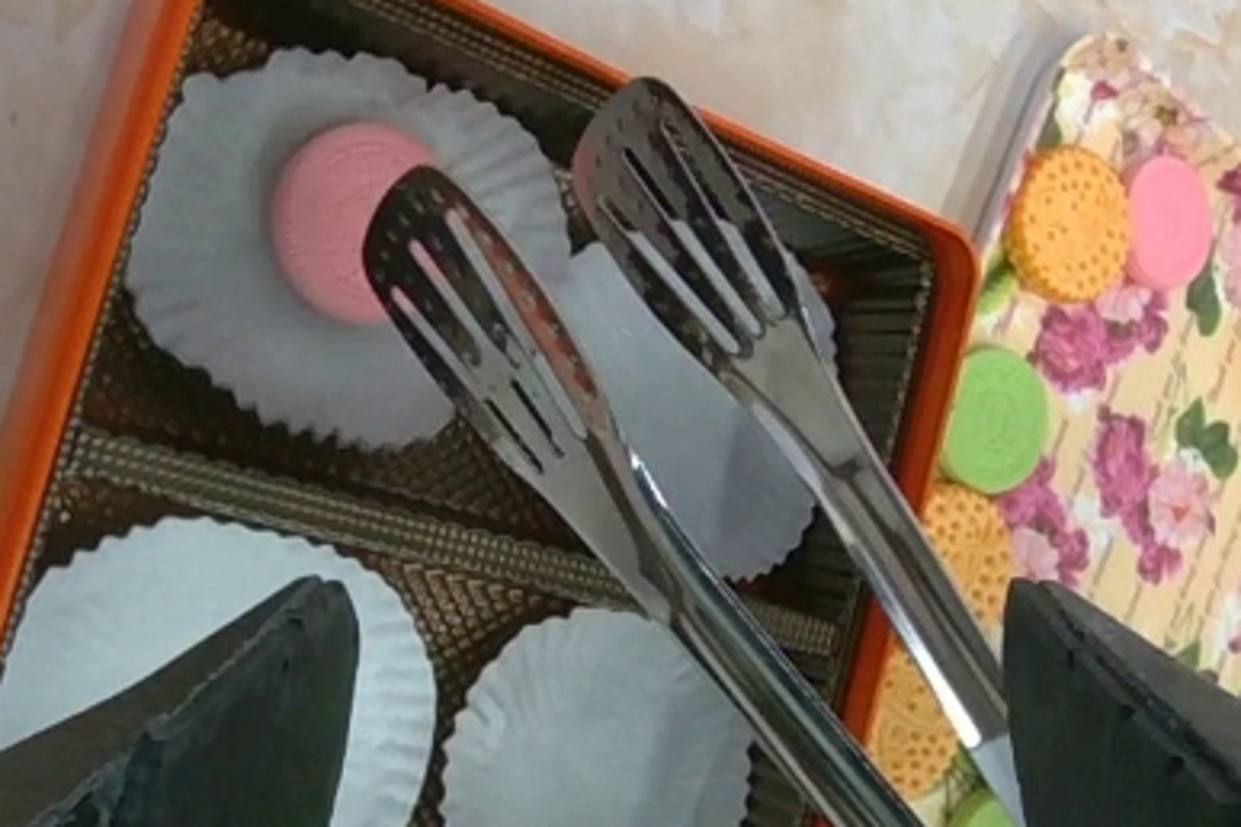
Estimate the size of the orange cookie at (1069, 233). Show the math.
Actual size ≈ 4.7 cm
Edges: (1069, 145), (1069, 299)
Size in pixels = 299 − 145 = 154 px
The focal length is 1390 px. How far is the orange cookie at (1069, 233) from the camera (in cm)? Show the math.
Distance = focal length × actual size ÷ size in pixels = 1390 × 4.7 ÷ 154 = 42.4 cm
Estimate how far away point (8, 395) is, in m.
0.287
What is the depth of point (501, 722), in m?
0.340
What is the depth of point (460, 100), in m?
0.311
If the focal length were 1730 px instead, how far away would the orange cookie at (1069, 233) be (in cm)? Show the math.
Distance = focal length × actual size ÷ size in pixels = 1730 × 4.7 ÷ 154 = 52.8 cm
